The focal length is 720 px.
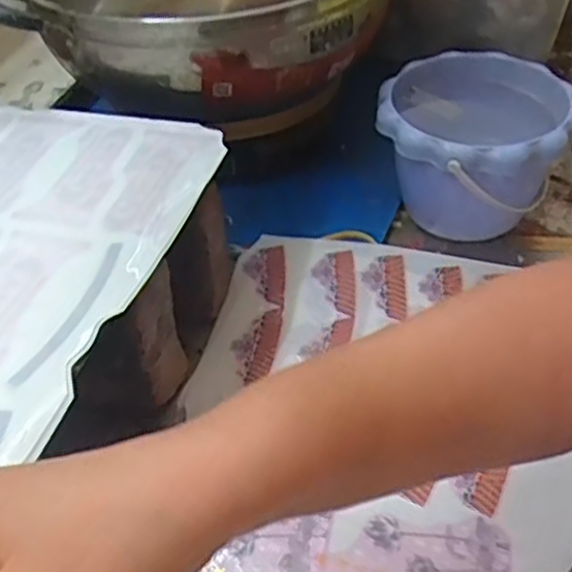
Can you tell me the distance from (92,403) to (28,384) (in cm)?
13.7

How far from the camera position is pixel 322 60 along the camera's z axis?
554mm

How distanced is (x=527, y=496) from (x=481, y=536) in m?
0.04

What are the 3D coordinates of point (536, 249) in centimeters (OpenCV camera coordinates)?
(21.5, -3.2, 61.6)

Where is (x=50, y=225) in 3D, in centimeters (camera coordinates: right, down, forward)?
(-14.8, -3.8, 45.4)

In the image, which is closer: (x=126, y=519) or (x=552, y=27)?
(x=126, y=519)

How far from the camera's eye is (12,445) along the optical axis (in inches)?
13.72

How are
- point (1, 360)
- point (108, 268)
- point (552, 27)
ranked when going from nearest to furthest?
point (1, 360)
point (108, 268)
point (552, 27)

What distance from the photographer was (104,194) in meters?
0.47

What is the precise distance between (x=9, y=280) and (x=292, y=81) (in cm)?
26.7

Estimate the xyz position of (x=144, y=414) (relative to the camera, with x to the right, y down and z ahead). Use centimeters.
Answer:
(-9.8, 8.8, 50.2)

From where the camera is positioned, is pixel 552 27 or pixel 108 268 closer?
pixel 108 268

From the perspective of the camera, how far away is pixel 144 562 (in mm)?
220

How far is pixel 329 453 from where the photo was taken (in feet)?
0.84

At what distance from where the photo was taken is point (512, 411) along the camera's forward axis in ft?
0.96

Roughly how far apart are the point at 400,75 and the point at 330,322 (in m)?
0.21

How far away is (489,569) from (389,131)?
1.051ft

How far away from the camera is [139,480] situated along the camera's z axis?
9.02 inches

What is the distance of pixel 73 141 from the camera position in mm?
520

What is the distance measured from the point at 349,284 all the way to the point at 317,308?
0.03 metres

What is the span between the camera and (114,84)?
0.57m

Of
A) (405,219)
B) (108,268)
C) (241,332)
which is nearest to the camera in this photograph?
(108,268)

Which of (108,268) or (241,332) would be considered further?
(241,332)
